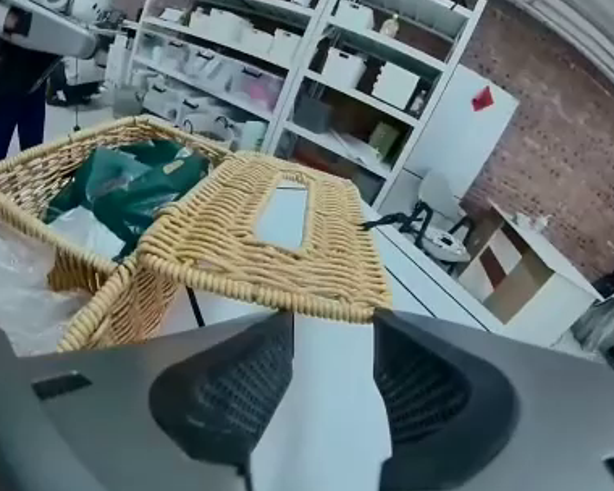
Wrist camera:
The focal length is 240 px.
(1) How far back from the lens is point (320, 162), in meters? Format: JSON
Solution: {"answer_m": 2.280}
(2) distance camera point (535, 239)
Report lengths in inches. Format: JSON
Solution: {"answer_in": 53.7}
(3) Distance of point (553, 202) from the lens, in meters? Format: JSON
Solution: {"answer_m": 1.786}
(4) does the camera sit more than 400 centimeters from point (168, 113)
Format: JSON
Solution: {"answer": false}
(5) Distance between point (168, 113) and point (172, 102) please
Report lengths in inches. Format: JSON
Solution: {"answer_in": 4.7}
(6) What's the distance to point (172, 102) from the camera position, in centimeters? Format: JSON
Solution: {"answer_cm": 184.9}
